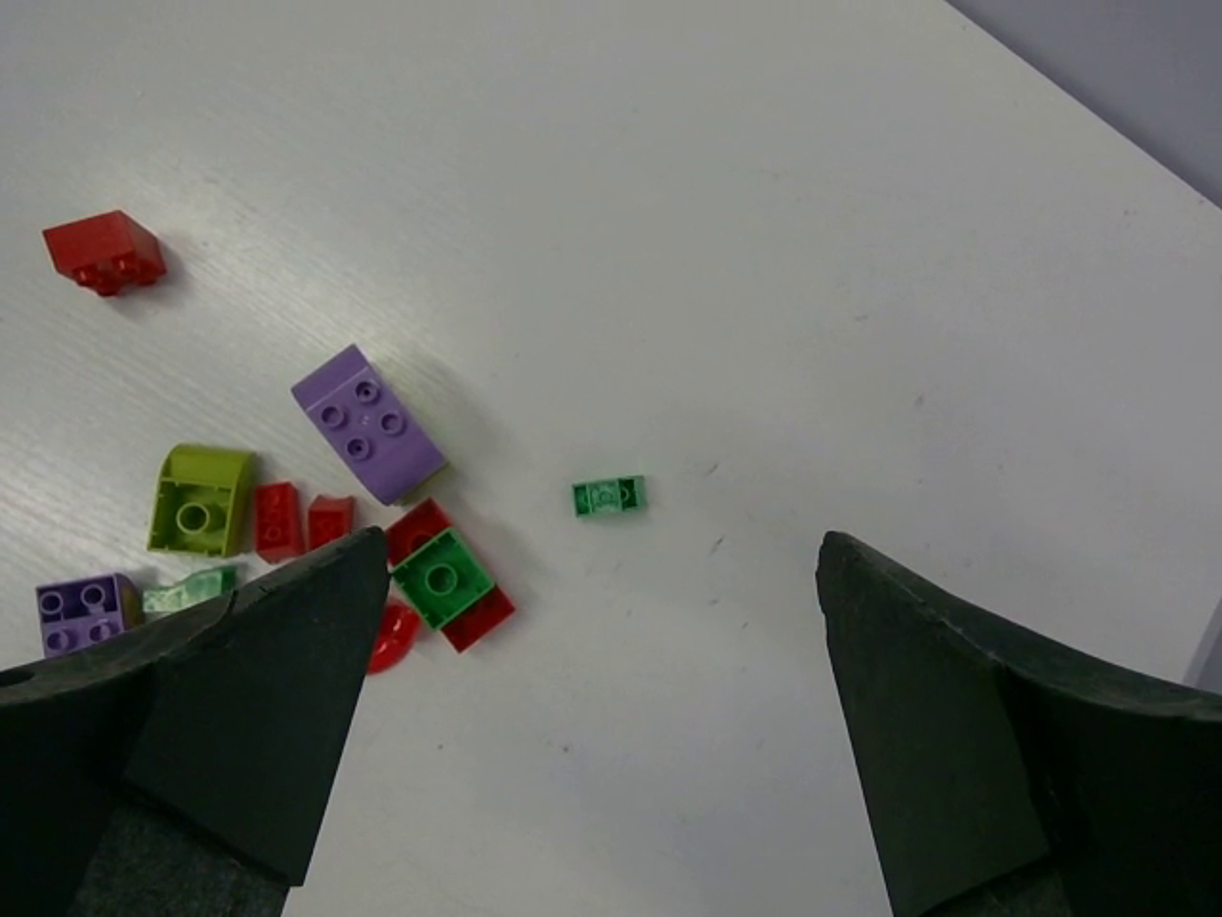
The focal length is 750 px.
(1) In pixel coordinates where y counts downward from the top row, which of the small green brick at pixel 443,581 or the purple brick at pixel 354,409 has the smaller y value?
Solution: The purple brick.
(2) In a selfie-style mirrored version of this photo, is the purple brick at pixel 354,409 on the right side?
Solution: Yes.
